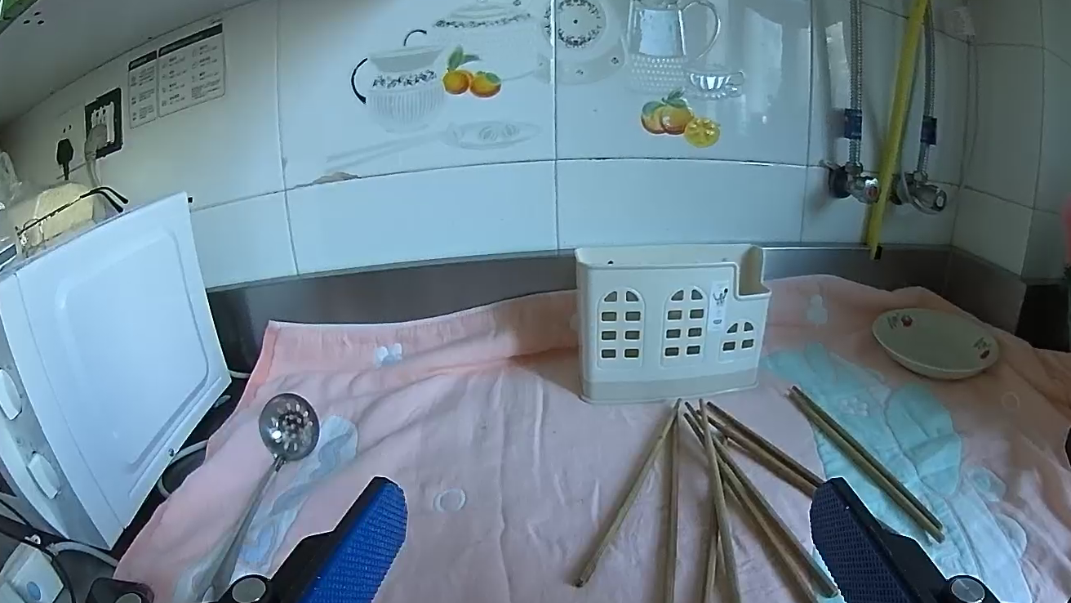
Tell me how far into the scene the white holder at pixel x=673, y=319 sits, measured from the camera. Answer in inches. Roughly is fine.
It's 19 in away.
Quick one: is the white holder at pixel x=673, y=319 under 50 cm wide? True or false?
True
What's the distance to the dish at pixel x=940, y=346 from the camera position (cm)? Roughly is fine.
Its depth is about 58 cm.
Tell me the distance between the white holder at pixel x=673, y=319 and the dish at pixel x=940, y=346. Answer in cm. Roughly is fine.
It comes to 41 cm.
